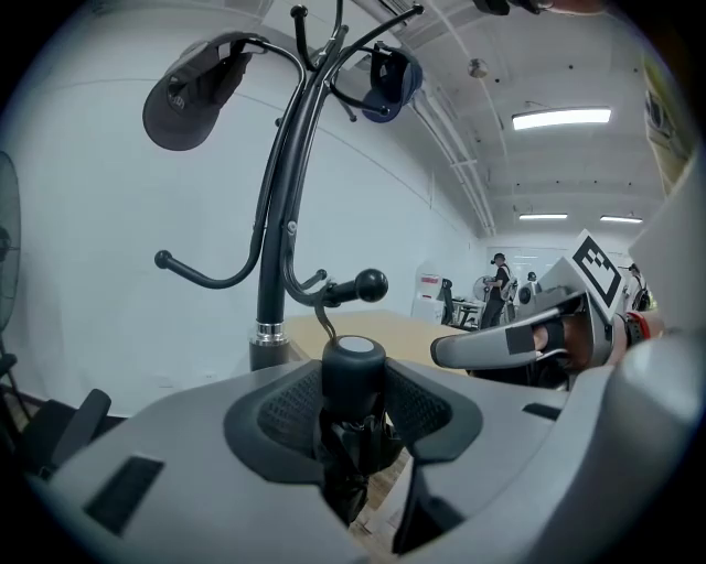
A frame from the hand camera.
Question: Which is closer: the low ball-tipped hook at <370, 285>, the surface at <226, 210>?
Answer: Pretty sure it's the low ball-tipped hook at <370, 285>.

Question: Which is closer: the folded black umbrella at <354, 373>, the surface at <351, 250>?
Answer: Pretty sure it's the folded black umbrella at <354, 373>.

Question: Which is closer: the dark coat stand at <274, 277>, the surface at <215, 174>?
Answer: Pretty sure it's the dark coat stand at <274, 277>.

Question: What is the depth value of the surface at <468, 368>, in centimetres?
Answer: Looks like 10.2cm.

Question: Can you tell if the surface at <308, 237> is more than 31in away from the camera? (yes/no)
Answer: Yes.

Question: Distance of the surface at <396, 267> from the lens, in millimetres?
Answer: The depth is 1834mm.

